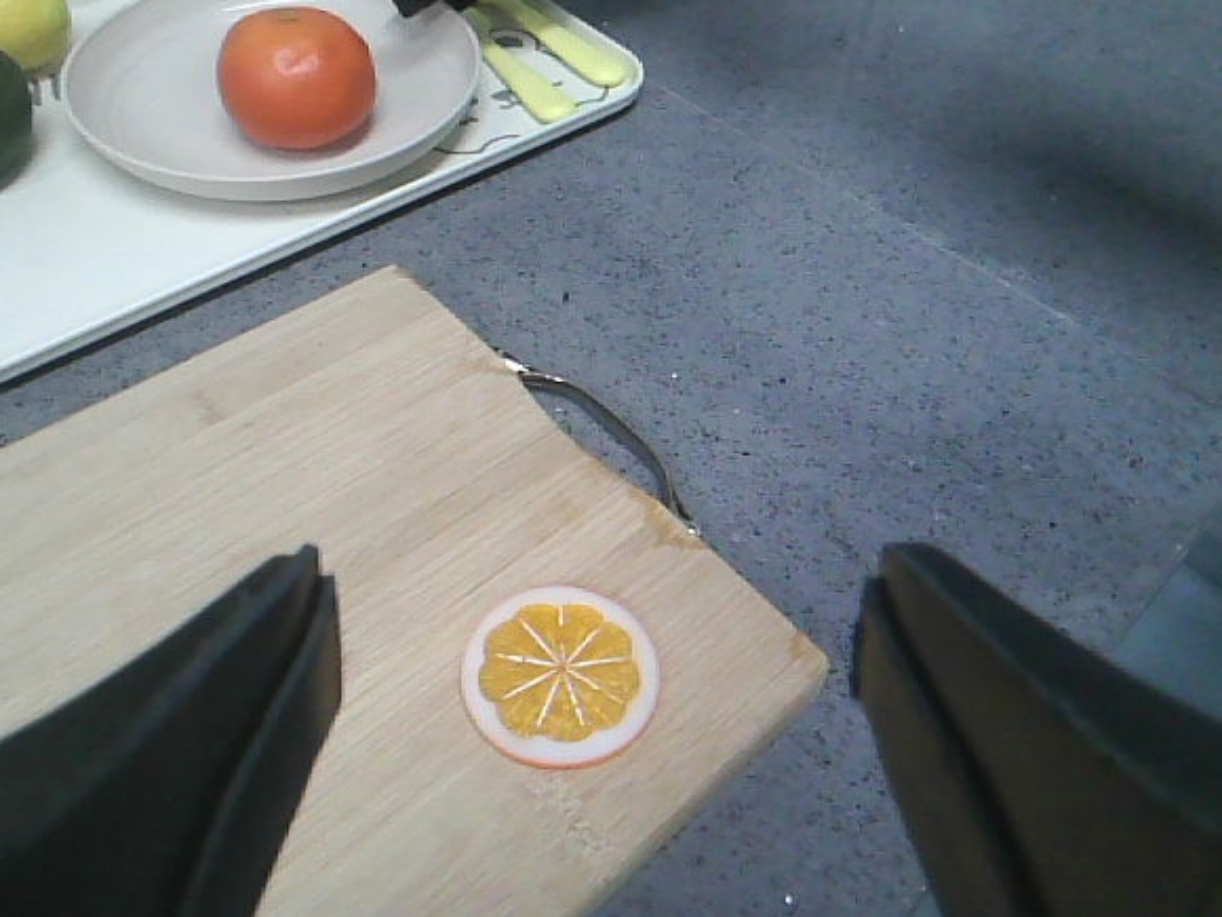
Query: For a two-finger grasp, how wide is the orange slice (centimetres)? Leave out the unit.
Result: 5.8
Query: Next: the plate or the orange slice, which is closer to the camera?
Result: orange slice
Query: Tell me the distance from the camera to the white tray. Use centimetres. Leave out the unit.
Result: 44.7
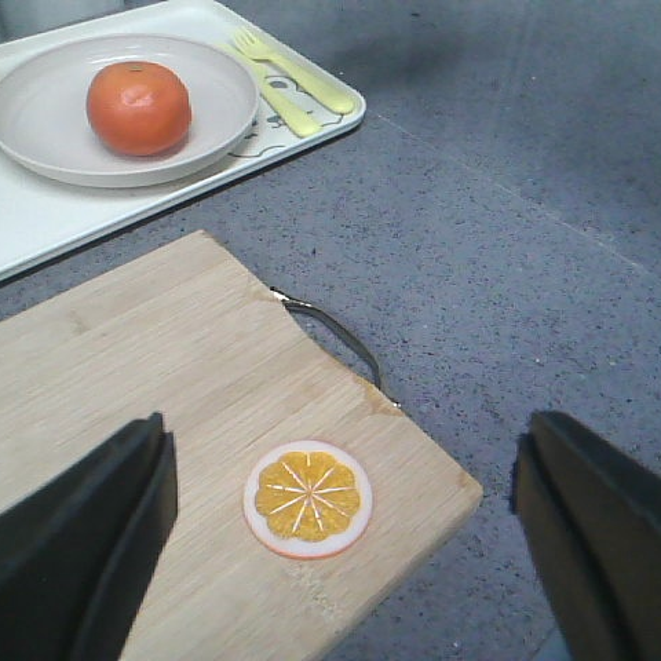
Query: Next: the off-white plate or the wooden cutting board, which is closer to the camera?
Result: wooden cutting board
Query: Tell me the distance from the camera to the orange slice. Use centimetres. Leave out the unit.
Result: 30.6
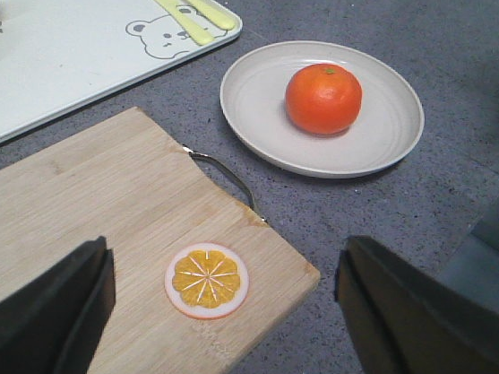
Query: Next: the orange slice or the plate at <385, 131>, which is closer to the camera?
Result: orange slice
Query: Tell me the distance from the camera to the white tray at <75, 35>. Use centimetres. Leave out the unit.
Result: 53.3
